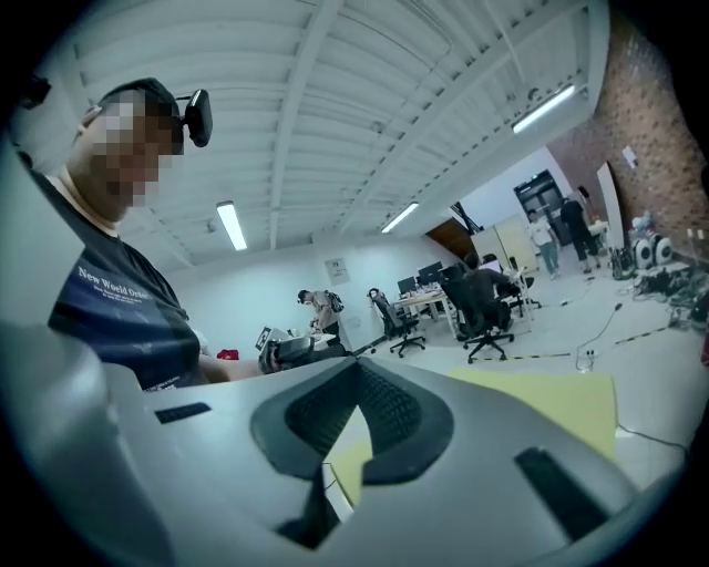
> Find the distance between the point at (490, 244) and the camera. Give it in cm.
455.5 cm.
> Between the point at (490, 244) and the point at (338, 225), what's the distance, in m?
4.873 m.
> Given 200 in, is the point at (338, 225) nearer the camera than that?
Yes.
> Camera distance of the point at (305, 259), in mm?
3626 mm.
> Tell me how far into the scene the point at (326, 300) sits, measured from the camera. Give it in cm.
277.0 cm.
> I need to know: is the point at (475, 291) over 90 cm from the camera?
Yes.
